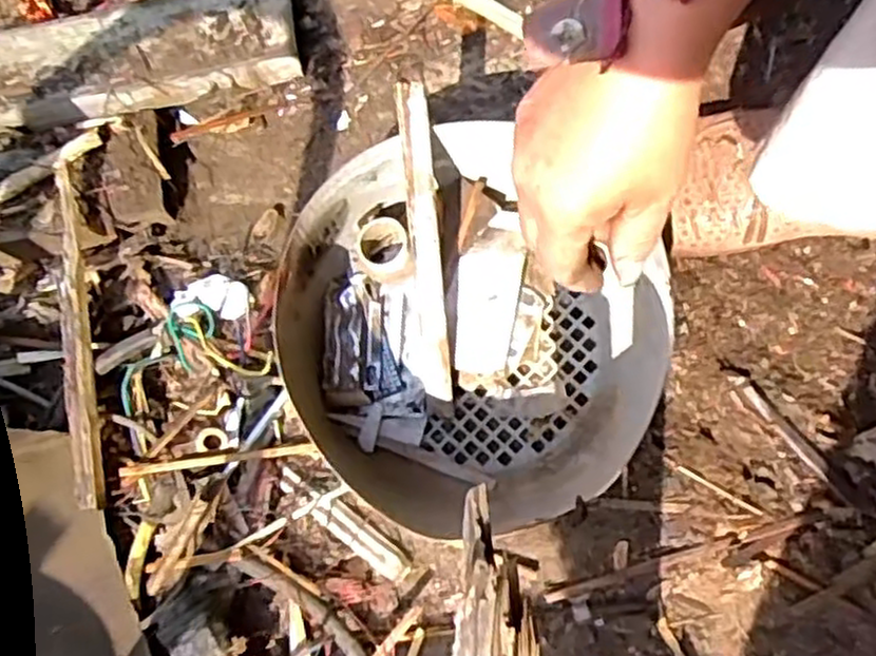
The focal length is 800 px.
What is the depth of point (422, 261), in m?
0.46
